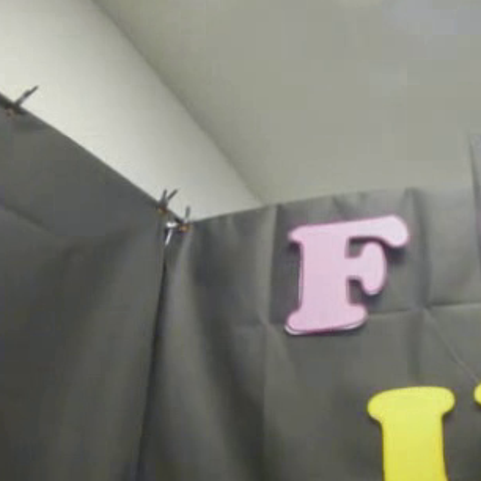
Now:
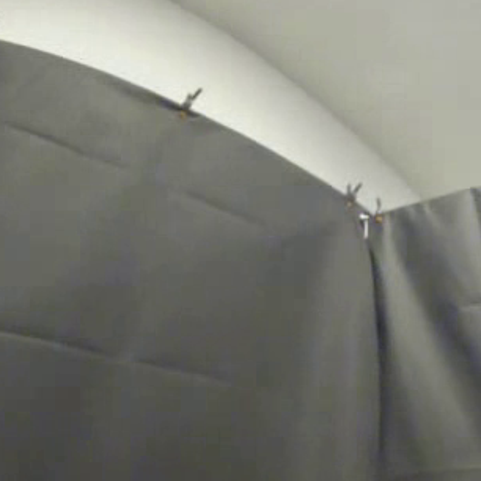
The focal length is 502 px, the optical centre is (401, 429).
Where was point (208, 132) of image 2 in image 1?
[30, 132]
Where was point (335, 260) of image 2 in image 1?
[124, 270]
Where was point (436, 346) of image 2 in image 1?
[203, 366]
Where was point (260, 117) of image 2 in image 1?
[107, 111]
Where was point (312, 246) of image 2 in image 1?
[101, 254]
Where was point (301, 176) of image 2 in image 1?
[113, 181]
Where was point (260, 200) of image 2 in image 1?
[61, 203]
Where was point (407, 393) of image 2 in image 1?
[169, 412]
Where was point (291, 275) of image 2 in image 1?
[72, 283]
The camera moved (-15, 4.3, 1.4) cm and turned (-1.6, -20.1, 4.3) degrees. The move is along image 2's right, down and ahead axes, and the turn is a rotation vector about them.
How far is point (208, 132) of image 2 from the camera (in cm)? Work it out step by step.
Same point in image 1: (30, 132)
Lens distortion: too large to triangulate
Estimated depth: about 88.6 cm
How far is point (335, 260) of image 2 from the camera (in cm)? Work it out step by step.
Same point in image 1: (124, 270)
Lens distortion: too large to triangulate
Estimated depth: about 120.9 cm
